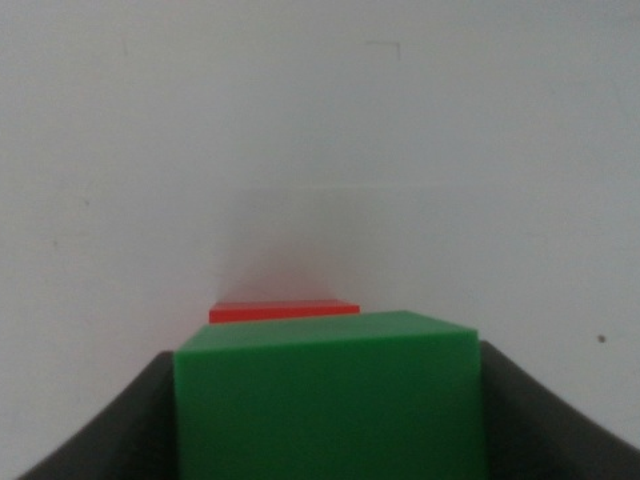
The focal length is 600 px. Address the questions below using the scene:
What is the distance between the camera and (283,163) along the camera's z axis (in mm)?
246

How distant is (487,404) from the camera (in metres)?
0.10

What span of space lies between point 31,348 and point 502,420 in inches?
7.48

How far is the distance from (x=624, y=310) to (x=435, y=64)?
5.17 inches

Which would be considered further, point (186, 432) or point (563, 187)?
point (563, 187)

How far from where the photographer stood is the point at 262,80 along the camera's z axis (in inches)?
9.74

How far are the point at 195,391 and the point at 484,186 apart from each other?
19.0 centimetres

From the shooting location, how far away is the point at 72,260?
0.760 feet

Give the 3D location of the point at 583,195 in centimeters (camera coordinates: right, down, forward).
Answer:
(11.3, -1.9, 26.2)

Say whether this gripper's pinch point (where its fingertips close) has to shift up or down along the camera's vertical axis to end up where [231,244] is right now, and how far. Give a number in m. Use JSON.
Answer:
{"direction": "up", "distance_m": 0.029}

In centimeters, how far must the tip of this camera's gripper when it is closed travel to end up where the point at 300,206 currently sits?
13.3

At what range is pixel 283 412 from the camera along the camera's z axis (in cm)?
9.7

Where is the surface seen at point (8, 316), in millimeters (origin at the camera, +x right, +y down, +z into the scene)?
(-117, 29, 226)

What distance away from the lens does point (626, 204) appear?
0.26 meters

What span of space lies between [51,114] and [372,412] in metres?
0.19

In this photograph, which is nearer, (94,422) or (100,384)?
(94,422)

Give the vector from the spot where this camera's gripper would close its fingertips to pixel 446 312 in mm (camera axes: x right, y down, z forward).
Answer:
(49, -1, 129)

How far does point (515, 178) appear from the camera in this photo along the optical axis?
10.17 inches

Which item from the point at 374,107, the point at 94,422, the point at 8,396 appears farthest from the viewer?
the point at 374,107

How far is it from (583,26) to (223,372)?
247mm

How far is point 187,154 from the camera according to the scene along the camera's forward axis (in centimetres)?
24.1

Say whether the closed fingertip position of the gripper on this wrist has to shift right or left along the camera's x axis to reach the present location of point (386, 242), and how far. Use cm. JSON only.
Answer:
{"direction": "right", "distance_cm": 2.5}

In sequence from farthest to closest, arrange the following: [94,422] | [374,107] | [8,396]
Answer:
[374,107], [8,396], [94,422]

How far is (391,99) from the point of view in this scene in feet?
0.83

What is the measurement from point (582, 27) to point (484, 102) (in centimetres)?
5.8

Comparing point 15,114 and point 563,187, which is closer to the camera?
point 15,114

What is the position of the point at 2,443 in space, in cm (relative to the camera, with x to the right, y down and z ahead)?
(-11.7, 7.5, 22.2)
